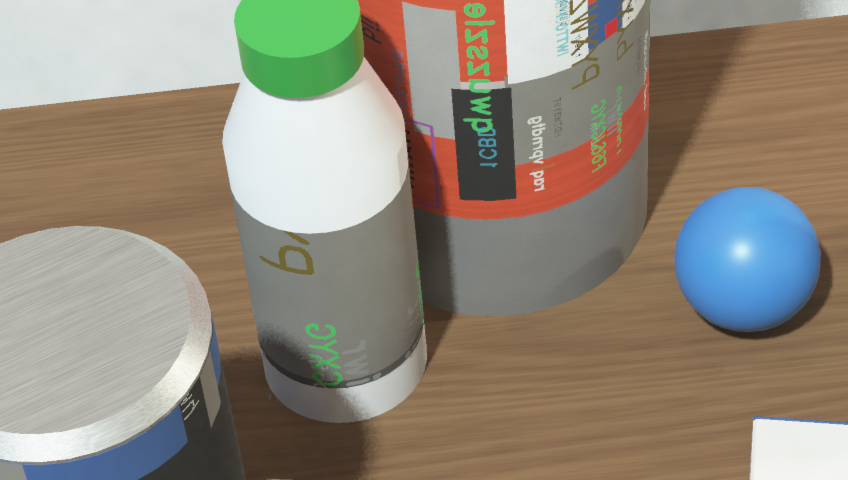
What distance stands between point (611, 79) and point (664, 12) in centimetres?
21.9

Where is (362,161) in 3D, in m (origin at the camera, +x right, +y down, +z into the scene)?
(-0.015, -0.019, 0.540)

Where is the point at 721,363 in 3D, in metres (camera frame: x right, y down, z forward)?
(0.082, 0.034, 0.611)

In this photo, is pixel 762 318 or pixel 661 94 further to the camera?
pixel 661 94

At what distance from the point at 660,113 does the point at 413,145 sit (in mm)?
121

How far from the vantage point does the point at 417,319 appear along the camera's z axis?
0.60 m

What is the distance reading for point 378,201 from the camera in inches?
21.68

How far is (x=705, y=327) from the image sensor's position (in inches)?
24.41

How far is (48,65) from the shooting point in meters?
0.78

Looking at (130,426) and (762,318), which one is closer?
(130,426)

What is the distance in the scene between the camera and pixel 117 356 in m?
0.47

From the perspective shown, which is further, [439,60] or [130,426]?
[439,60]

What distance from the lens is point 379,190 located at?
548 mm

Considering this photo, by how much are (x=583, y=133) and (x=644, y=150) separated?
4.4cm

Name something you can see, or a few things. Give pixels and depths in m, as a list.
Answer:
- bottle [324, 212]: 0.544 m

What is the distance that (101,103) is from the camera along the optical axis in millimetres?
698

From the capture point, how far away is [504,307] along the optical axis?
0.62 m

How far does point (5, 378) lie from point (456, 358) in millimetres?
182
